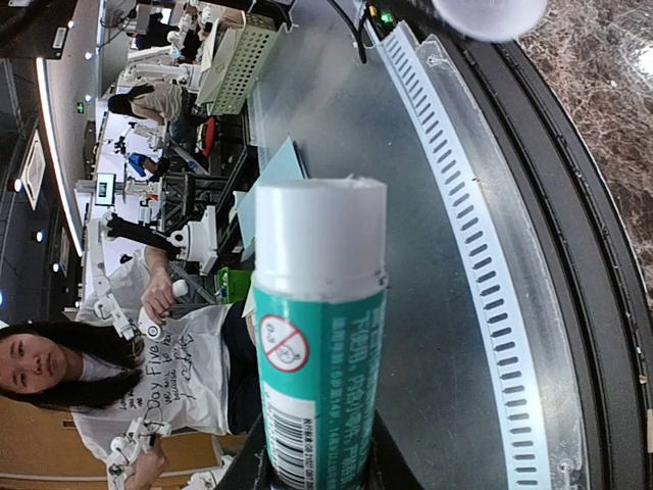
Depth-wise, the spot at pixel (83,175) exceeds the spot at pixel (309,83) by 3.71 m.
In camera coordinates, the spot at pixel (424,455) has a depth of 0.28 m.
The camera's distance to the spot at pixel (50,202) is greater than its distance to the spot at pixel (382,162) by 4.01 m.
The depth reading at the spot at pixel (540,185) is 0.21 m.
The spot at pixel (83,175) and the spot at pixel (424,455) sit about 5.40 m from each other.
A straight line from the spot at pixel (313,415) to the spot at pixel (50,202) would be 6.04 m long.
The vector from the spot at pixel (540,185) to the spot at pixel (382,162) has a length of 0.18 m.
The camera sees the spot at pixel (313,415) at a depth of 0.05 m.
